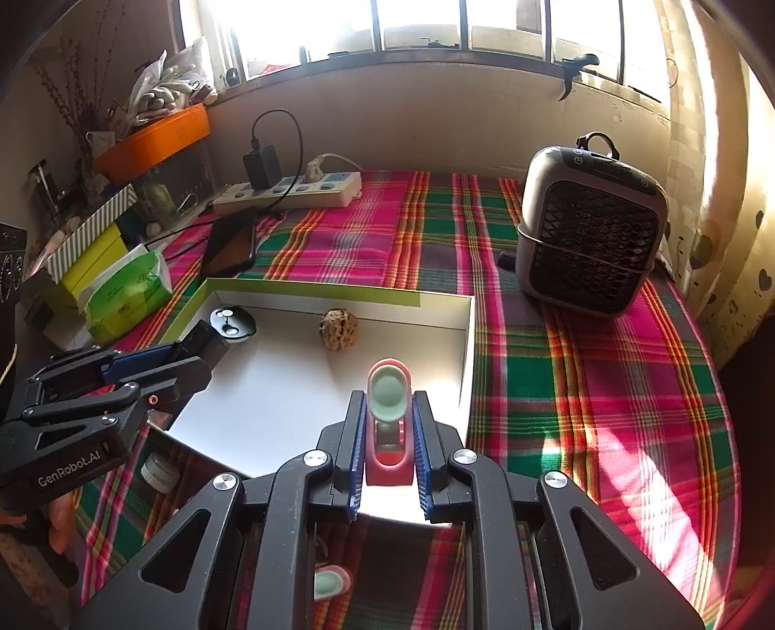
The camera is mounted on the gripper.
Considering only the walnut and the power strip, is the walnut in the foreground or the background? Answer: the foreground
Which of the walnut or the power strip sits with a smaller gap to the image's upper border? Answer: the power strip
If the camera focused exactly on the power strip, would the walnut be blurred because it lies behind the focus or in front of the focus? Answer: in front of the focus
